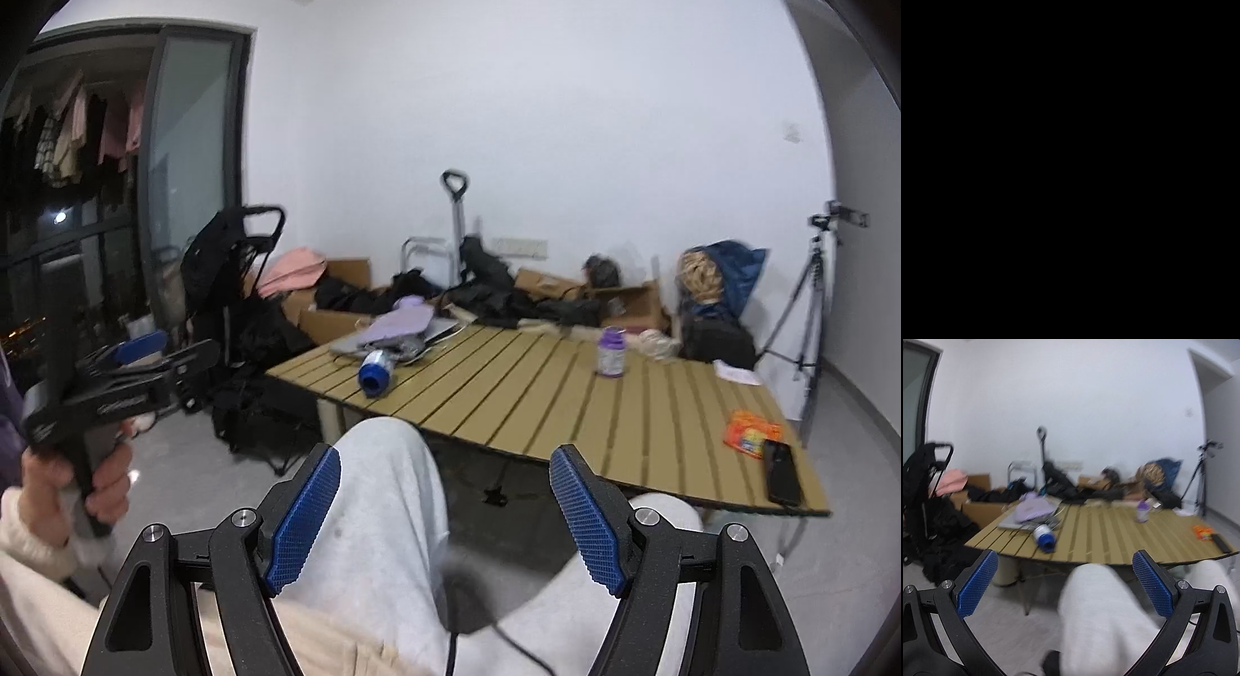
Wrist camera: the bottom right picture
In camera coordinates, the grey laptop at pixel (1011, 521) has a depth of 0.67 meters.
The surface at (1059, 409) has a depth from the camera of 1.26 meters.
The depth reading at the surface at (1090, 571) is 0.35 meters.
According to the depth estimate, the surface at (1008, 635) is 0.54 meters from the camera.
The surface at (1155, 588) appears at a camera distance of 0.07 meters.
